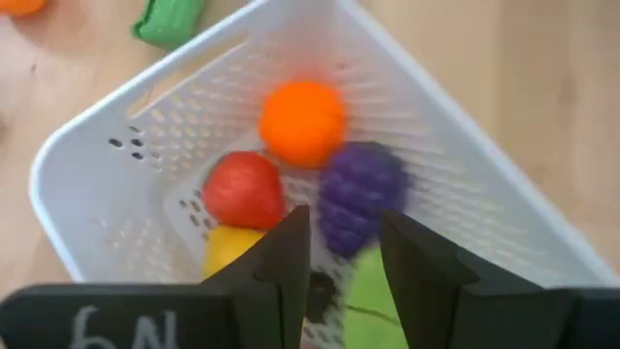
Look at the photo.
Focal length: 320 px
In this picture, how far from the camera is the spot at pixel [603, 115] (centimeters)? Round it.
21 cm
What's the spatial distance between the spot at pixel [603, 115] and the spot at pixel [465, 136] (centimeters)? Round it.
17 cm
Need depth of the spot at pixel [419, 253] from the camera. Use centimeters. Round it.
7 cm
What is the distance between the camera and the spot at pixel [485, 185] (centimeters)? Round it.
13 cm
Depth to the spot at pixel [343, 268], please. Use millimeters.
189 mm
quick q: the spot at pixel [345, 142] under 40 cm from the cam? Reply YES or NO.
YES
